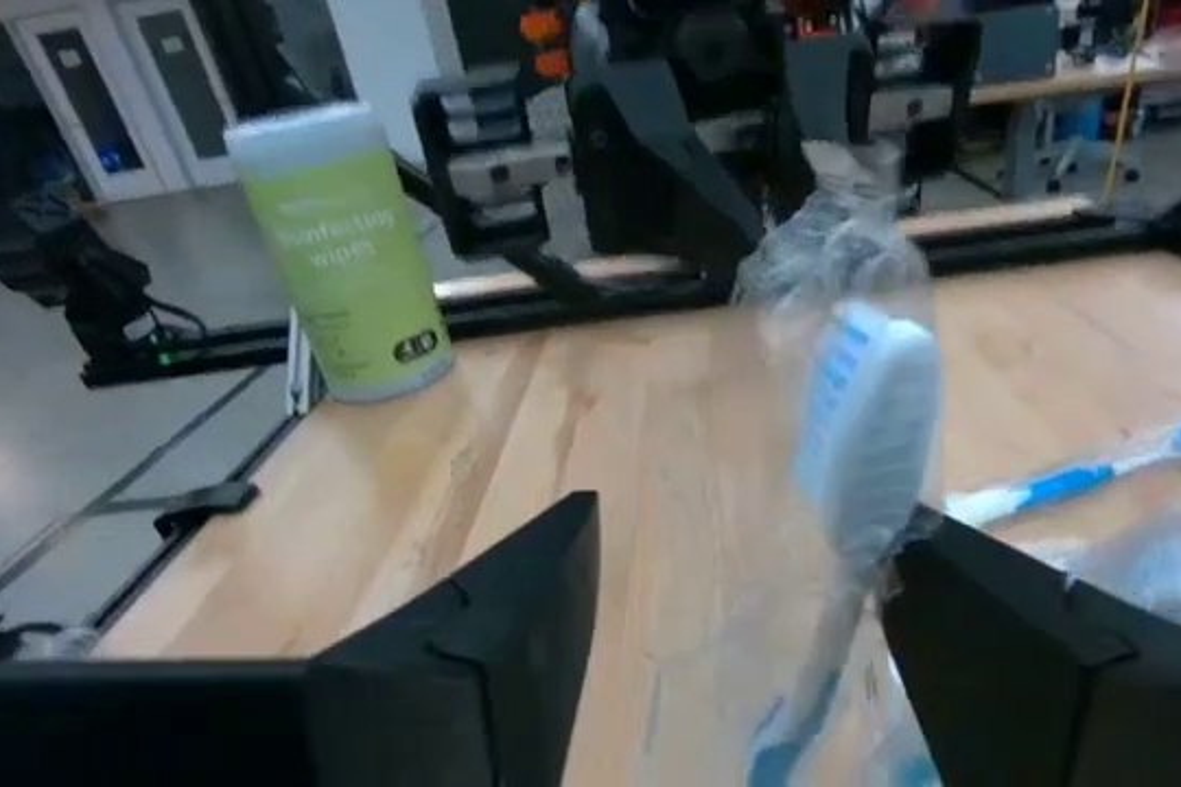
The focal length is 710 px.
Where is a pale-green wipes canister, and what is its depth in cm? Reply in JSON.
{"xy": [313, 156], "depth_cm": 47.2}
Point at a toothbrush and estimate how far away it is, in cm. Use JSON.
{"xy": [875, 381], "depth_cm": 8.4}
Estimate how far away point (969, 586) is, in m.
0.075
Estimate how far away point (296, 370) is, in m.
0.576
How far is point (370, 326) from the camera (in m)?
0.529
